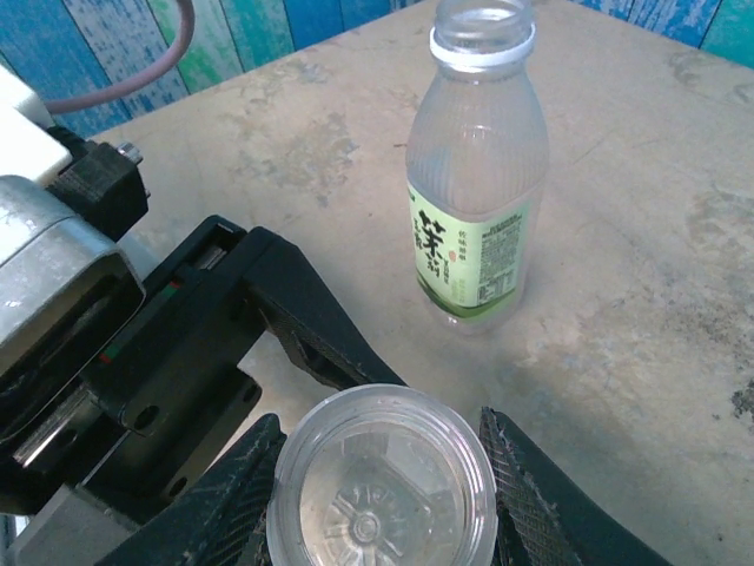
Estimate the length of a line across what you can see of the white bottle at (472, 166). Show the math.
True size ≈ 6.6 cm
Opposite edges: (408, 166), (547, 166)
Size in the image = 547 - 408 = 139 px
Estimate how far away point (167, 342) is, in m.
0.130
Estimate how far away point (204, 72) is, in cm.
61.3
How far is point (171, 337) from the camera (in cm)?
13.1
